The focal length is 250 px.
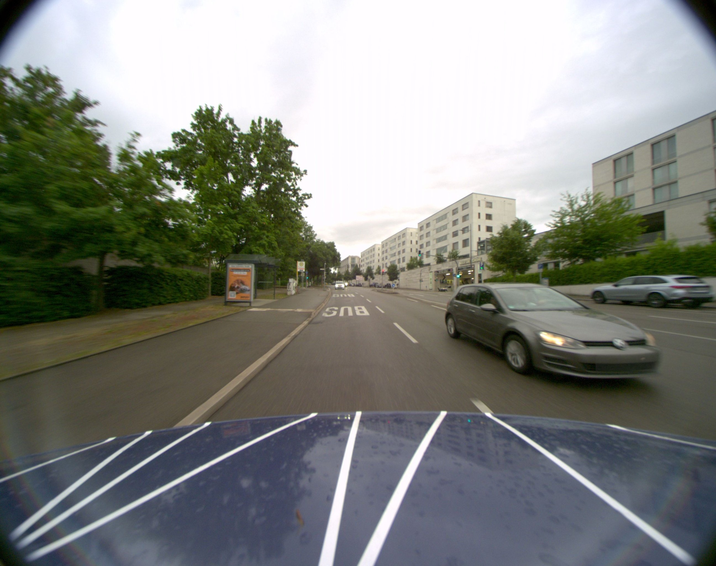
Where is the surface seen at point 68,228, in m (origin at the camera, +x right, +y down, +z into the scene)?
(-8.63, -1.70, 7.46)

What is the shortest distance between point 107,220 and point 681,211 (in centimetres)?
4168

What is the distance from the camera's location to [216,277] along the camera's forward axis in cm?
1780

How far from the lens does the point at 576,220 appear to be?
26.0 metres

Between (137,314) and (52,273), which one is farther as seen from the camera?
(137,314)

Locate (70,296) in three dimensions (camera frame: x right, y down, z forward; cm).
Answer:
(-914, 33, 793)

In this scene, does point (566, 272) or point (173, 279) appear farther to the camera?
point (566, 272)

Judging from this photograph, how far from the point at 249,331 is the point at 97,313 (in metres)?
6.12

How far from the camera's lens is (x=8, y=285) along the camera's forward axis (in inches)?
256

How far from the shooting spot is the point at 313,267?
244 ft

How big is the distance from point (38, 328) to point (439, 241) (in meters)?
72.3

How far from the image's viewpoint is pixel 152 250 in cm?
877

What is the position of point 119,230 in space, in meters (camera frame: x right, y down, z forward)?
(-7.70, -1.77, 8.07)

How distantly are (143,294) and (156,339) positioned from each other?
5742mm

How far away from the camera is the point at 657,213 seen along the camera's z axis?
2576cm

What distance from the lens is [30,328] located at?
23.2 ft

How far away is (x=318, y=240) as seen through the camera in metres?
75.4

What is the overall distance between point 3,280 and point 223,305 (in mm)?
7898

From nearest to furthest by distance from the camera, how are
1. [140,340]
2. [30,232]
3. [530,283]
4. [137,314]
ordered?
[140,340] < [30,232] < [137,314] < [530,283]

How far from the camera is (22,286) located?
6.68 metres

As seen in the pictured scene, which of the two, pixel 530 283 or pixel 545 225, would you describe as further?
pixel 530 283

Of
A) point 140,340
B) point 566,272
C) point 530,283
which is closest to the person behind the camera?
point 140,340

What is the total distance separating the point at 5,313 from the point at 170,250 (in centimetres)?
443
